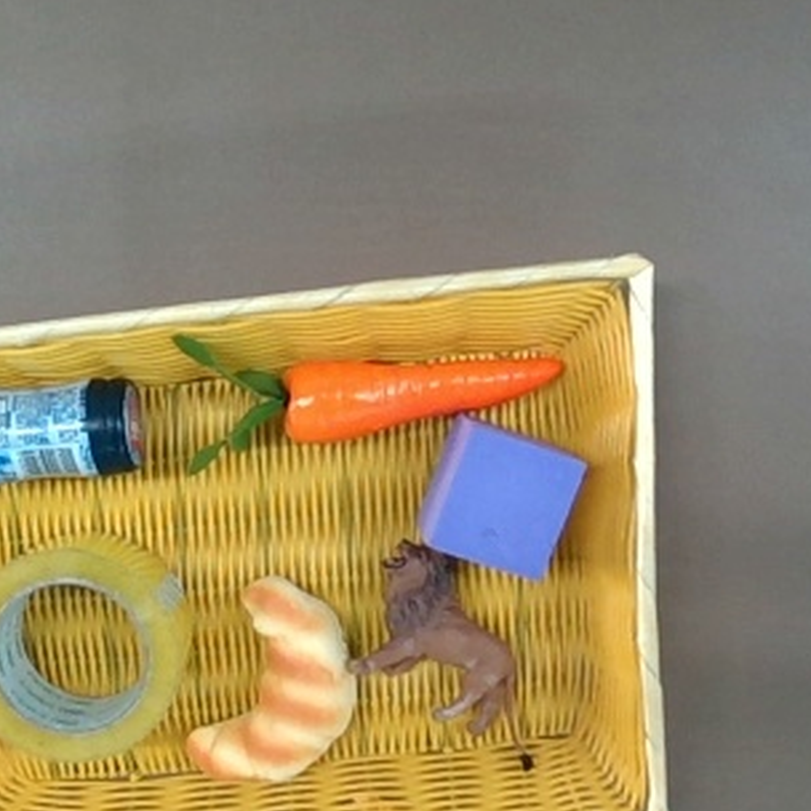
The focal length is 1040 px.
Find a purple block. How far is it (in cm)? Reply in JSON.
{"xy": [500, 497], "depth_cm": 49.2}
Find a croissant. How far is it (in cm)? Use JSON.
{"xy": [305, 710], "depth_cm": 53.6}
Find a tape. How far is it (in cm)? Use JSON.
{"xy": [54, 724], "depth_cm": 53.0}
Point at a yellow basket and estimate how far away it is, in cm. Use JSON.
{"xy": [412, 793], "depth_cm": 55.5}
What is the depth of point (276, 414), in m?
0.541
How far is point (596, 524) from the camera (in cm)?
52.8
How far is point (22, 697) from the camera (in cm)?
53.2
